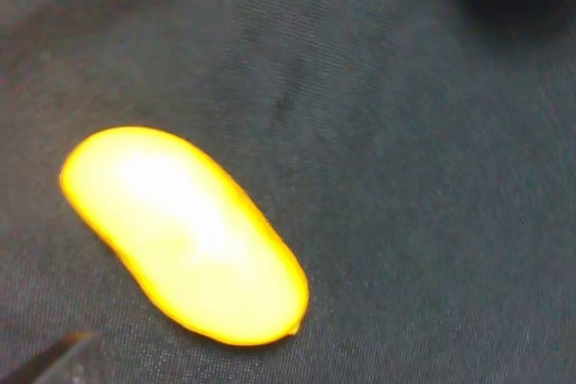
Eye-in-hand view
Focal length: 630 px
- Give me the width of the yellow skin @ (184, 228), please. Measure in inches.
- 2.3 inches.
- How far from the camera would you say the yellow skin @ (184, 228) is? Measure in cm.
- 25.5 centimeters.
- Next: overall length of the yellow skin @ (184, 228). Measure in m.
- 0.116 meters.
